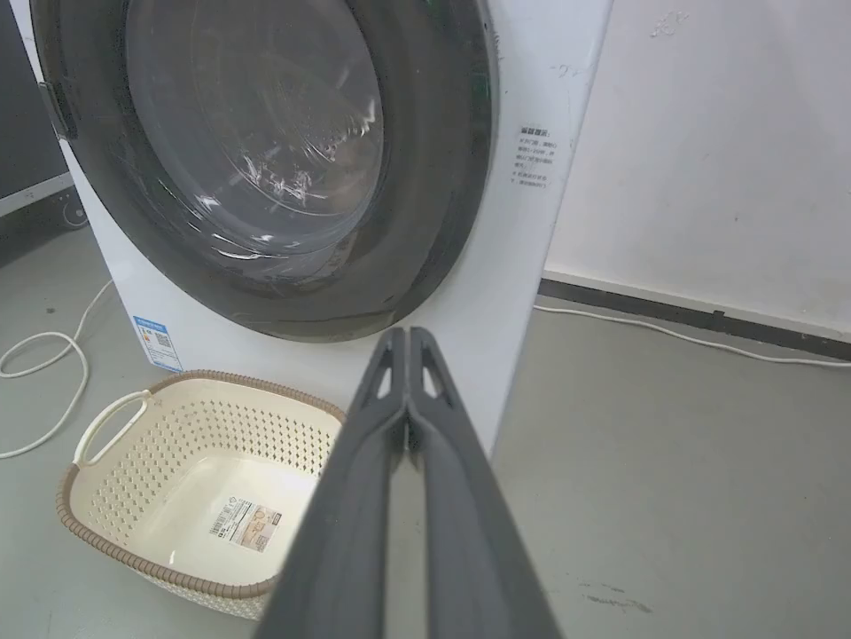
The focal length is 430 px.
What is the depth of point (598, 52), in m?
0.295
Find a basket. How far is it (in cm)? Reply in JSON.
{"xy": [188, 495], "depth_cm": 60.0}
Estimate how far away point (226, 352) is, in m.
0.657
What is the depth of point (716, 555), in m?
0.552
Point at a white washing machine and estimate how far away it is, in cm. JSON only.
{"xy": [317, 145], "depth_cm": 45.0}
